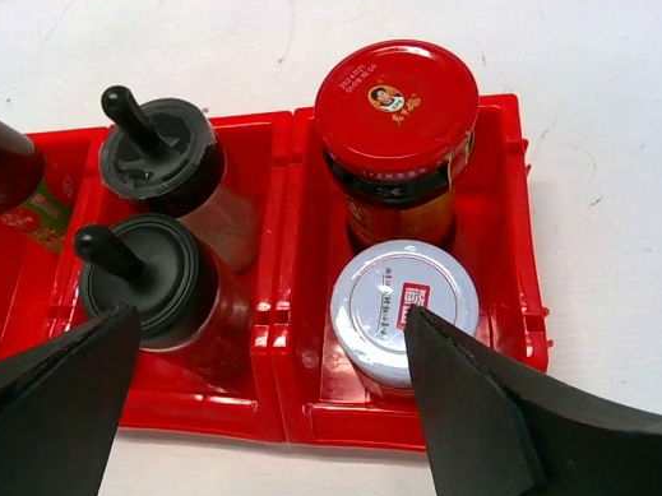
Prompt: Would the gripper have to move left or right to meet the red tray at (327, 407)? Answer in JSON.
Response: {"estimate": "right"}

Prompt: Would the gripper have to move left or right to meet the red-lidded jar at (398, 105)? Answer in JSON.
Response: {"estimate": "right"}

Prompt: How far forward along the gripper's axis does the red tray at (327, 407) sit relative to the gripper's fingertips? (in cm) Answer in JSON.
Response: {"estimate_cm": 1.9}

